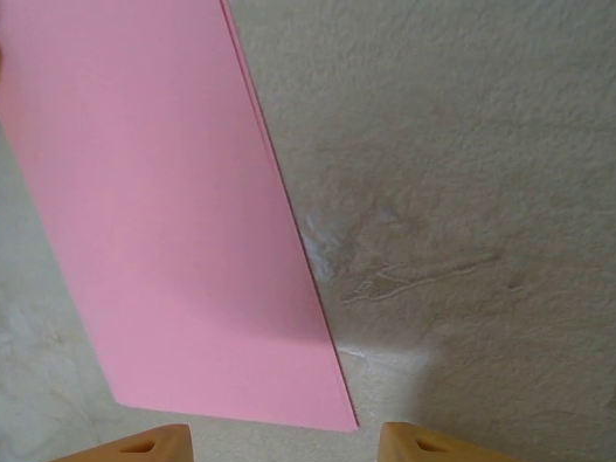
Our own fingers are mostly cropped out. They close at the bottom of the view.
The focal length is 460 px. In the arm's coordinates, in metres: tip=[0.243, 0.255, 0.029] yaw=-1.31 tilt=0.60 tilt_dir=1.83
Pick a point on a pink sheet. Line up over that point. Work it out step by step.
Pink sheet: at (129, 114)
Going straight down, the gripper lands at: (333, 392)
Gap right in the picture ≈ -0.056 m
Gap up in the picture ≈ 0.058 m
Picture right, in the arm's axes = (cos(yaw), sin(yaw)) = (cos(-1.31), sin(-1.31)) = (0.258, -0.966)
Picture up, in the arm's axes = (-sin(yaw), cos(yaw)) = (0.966, 0.258)
Move = gap right × picture right + gap up × picture up = -0.056 × (0.258, -0.966) + 0.058 × (0.966, 0.258) = (0.042, 0.069) m
Target = tip + move = (0.243, 0.255) + (0.042, 0.069) = (0.285, 0.324) m
Length of the move = √(0.042² + 0.069²) = 0.081 m
Lined up already (within 0.02 m)? 0.081 ≥ 0.02, so no
